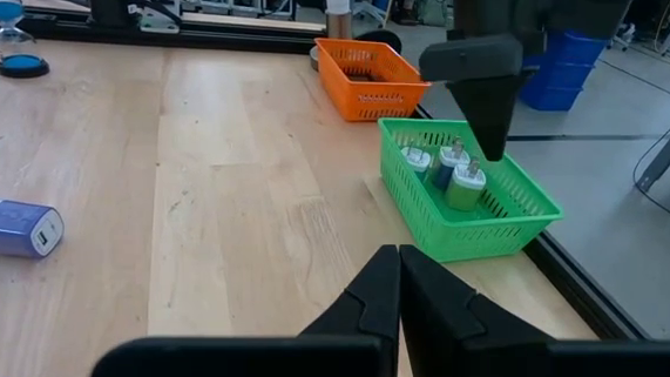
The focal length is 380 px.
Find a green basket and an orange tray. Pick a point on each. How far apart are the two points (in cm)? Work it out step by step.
Green basket: at (489, 231), depth ≈ 28.6 cm
Orange tray: at (370, 100), depth ≈ 45.3 cm
Gap in the image plane ≈ 16.4 cm
Depth gap = 45.3 − 28.6 = 16.7 cm
Distance = √(gap in the image plane² + depth gap²) = √(16.4² + 16.7²) = 23.4 cm
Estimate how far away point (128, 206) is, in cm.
29.9
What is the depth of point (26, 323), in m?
0.215
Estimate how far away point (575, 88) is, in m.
2.960
